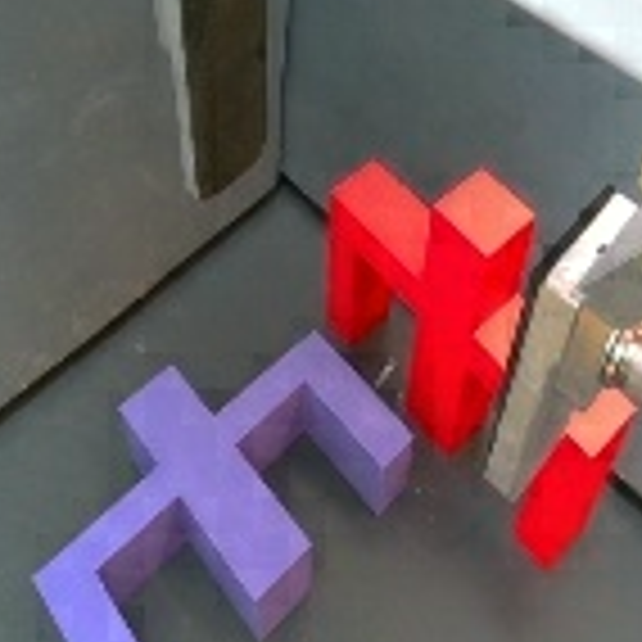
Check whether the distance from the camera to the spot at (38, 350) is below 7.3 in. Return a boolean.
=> False
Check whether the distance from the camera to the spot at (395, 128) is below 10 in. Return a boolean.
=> False
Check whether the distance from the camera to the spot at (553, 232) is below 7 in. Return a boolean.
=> False
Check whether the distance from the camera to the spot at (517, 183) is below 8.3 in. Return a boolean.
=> False
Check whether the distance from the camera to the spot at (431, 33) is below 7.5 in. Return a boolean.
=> False
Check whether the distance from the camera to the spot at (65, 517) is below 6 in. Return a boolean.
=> False
